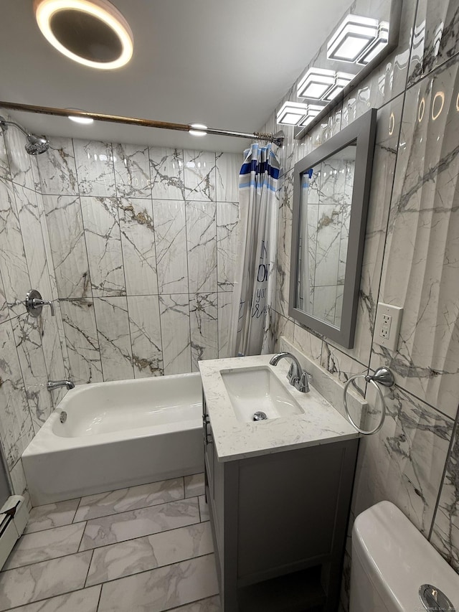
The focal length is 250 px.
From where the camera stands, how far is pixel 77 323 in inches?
85.4

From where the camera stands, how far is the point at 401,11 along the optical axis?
70cm

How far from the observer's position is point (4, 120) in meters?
1.49

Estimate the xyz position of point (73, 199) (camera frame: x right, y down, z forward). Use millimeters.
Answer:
(-1245, -853, 1998)

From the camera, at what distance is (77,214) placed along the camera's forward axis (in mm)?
2023

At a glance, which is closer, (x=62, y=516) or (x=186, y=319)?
(x=62, y=516)

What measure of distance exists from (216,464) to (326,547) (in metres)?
0.55

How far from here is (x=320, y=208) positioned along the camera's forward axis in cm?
116

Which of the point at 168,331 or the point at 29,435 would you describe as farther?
the point at 168,331

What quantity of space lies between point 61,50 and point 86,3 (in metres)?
0.29

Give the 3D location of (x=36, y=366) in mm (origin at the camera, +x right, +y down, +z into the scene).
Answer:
(-1333, 422, 1733)

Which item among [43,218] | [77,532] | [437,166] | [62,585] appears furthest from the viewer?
[43,218]

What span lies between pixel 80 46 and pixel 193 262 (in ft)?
4.80

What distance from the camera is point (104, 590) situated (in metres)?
1.17

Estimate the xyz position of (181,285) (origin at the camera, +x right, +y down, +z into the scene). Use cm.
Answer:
(-44, -19, 230)

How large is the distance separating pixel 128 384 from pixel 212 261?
1380 mm

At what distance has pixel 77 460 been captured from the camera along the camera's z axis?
1.59 meters

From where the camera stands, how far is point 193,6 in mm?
896

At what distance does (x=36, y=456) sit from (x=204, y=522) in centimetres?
109

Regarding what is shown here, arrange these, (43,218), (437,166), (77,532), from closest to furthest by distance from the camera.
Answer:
1. (437,166)
2. (77,532)
3. (43,218)

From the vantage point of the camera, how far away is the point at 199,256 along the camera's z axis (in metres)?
2.28

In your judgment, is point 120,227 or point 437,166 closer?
point 437,166

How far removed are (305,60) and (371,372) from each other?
1380mm
